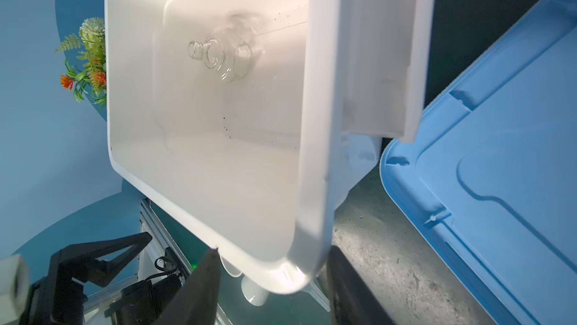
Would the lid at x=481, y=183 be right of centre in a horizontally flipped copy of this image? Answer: no
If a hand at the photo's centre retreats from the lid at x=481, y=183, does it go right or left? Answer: left
